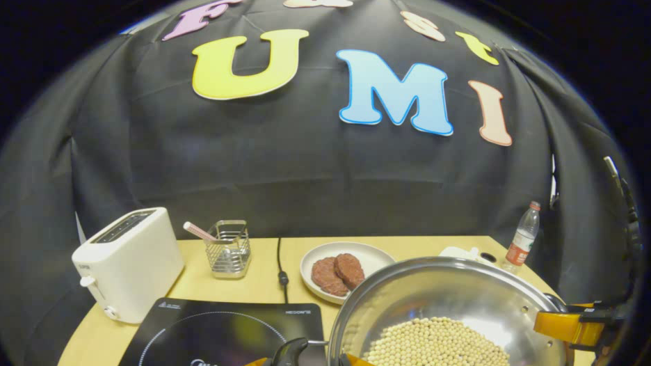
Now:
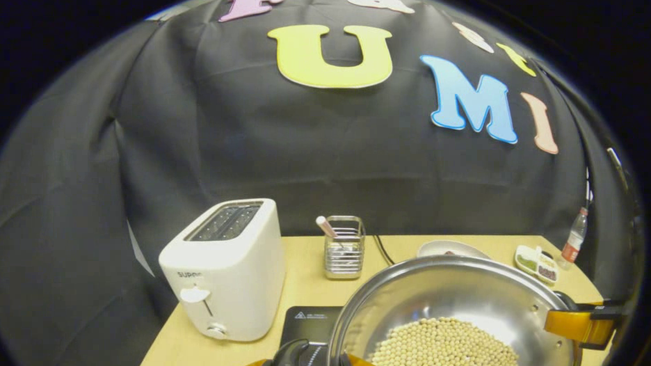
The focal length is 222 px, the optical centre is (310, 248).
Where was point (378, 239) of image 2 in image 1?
[279, 241]
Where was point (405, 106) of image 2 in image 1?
[314, 106]
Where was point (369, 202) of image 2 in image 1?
[274, 205]
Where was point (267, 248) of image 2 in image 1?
[147, 248]
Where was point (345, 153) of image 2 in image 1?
[246, 159]
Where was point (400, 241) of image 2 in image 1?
[300, 243]
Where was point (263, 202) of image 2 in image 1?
[156, 211]
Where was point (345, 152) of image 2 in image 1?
[246, 158]
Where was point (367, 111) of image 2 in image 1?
[268, 116]
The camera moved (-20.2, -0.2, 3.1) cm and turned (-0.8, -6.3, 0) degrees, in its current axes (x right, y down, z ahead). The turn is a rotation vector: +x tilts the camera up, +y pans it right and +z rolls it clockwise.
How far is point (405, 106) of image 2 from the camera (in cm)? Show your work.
Same point in image 1: (314, 106)
Lens distortion: too large to triangulate
Estimated depth ~ 44.0 cm
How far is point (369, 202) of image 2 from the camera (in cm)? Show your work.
Same point in image 1: (274, 205)
Lens distortion: too large to triangulate
Estimated depth ~ 58.7 cm
